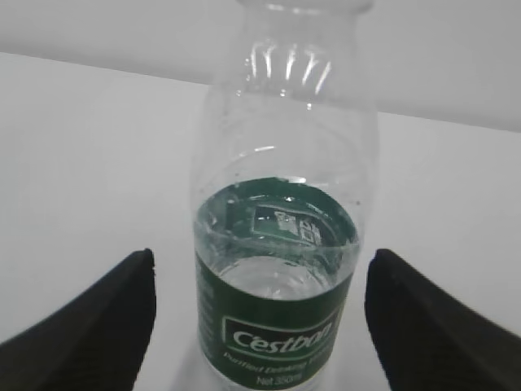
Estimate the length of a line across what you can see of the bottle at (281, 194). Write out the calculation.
True span ≈ 13.3 cm
Edges: (191, 193), (372, 196)
Apparent span = √((372 - 191)² + (196 - 193)²) = 181 px
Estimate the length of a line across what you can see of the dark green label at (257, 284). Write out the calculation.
True span ≈ 5.2 cm
Edges: (197, 287), (349, 281)
Apparent span = √((349 - 197)² + (287 - 281)²) = 152 px
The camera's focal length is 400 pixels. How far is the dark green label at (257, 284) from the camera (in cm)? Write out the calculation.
Depth = focal length · true span / apparent span = 400 · 5.2 / 152 = 13.7 cm
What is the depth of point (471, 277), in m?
0.238
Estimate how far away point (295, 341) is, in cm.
13.4
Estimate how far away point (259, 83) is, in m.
0.441
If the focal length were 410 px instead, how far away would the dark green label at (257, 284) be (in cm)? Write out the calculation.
Depth = focal length · true span / apparent span = 410 · 5.2 / 152 = 14.0 cm
